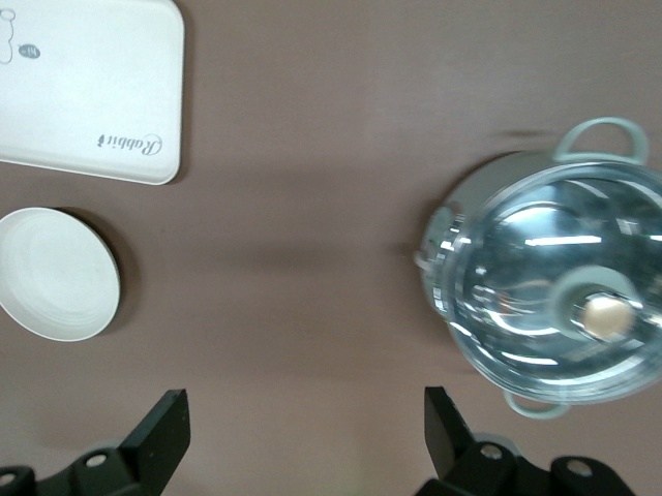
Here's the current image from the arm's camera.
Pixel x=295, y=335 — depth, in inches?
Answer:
22.2 in or so.
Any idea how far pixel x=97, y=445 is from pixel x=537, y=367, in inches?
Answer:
27.1 in
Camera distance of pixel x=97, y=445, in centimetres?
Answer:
It's about 66.3 cm away.
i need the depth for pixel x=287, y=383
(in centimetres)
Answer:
About 58.8 cm from the camera.
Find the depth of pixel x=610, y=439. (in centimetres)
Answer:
Its depth is about 55.5 cm.
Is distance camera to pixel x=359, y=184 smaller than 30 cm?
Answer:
no
